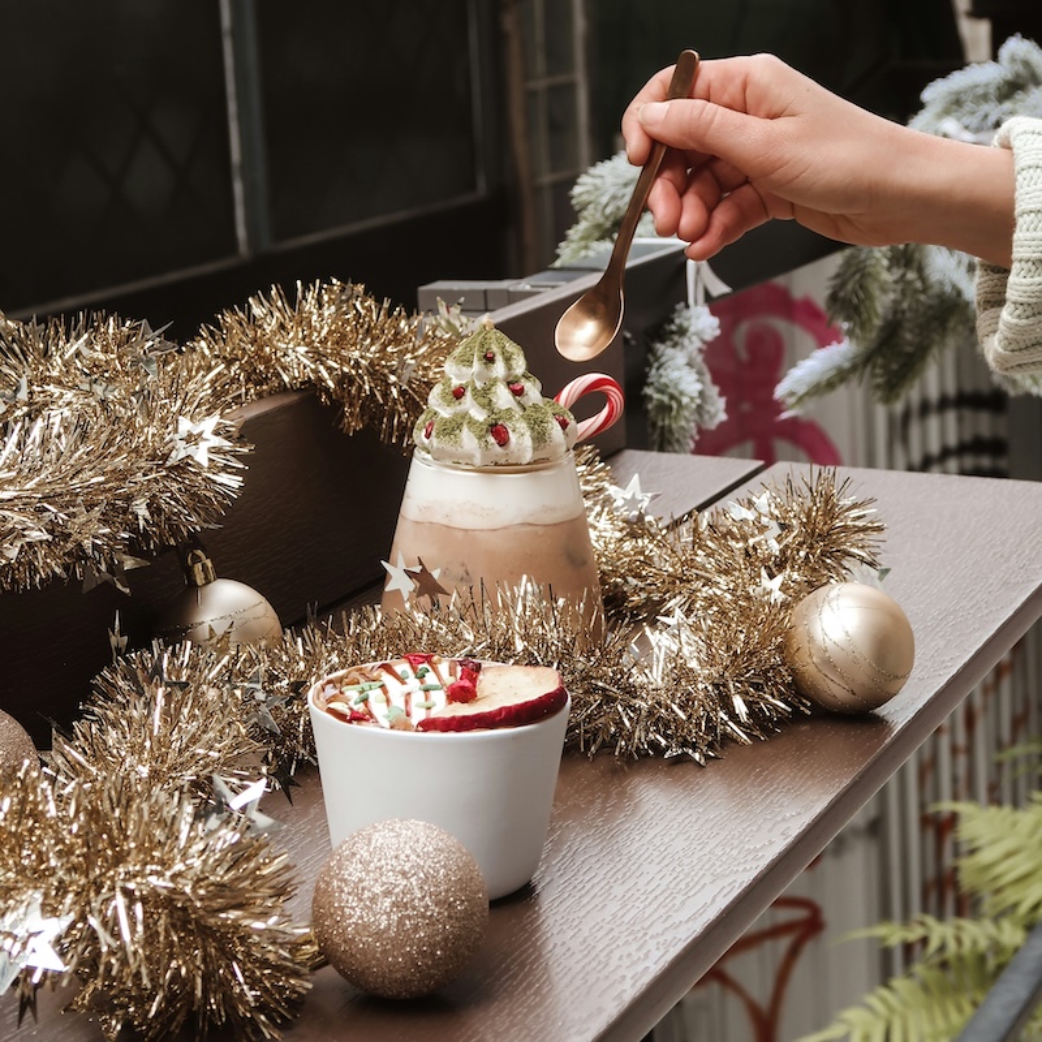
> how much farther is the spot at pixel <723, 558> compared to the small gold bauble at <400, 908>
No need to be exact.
My estimate is 272 mm.
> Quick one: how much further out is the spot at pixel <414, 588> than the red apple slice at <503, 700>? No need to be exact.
Estimated 145 mm.
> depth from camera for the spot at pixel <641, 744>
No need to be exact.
Its depth is about 848 mm.
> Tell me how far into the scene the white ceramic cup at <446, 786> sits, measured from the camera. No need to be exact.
Roughly 740 mm.
